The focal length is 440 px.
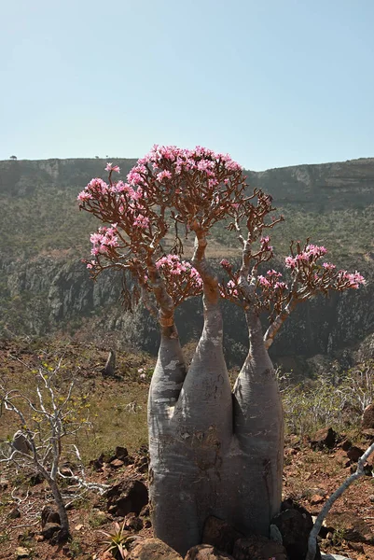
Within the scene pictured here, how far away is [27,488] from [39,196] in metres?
44.9

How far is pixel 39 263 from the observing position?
1262 inches

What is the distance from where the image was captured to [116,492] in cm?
451

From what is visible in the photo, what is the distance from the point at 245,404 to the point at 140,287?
130 cm

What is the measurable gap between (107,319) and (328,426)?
74.8 feet

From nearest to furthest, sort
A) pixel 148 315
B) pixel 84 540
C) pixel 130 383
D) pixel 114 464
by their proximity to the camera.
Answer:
pixel 84 540, pixel 114 464, pixel 130 383, pixel 148 315

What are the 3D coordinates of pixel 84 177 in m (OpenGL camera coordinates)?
(-13.12, 13.06, -55.81)

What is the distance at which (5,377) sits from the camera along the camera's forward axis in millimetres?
11531

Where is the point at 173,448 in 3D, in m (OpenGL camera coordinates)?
(-0.11, -1.29, -3.34)

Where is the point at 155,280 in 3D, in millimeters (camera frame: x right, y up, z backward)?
(-257, -4, -3539)

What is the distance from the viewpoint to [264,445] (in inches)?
132

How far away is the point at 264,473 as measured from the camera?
3.32 metres

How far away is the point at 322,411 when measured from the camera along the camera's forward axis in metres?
8.06

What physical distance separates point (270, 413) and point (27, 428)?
228 centimetres

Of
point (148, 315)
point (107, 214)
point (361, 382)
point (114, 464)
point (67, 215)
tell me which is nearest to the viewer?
point (107, 214)

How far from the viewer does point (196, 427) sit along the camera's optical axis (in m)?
3.26

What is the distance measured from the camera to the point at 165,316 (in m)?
3.60

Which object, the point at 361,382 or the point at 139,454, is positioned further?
the point at 361,382

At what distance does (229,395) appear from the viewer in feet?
11.3

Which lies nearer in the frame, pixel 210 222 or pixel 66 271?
pixel 210 222

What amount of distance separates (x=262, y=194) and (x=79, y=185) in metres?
52.7

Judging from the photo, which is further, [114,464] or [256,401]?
[114,464]

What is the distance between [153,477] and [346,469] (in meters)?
2.65
